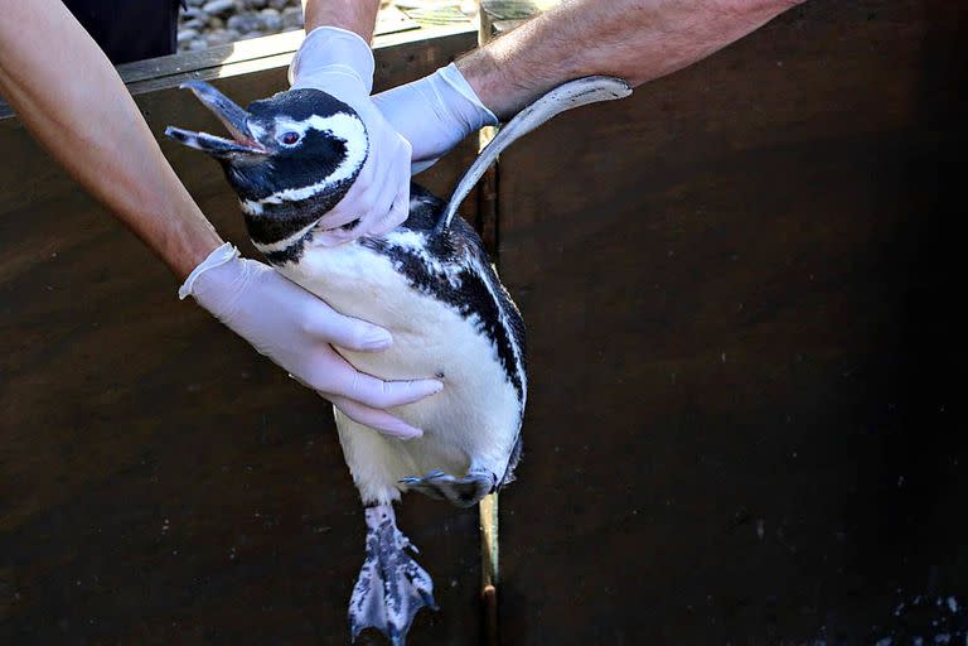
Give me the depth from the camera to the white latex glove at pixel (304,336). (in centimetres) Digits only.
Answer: 144
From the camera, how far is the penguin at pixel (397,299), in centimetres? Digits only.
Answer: 140
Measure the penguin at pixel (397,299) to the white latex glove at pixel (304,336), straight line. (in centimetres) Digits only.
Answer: 9
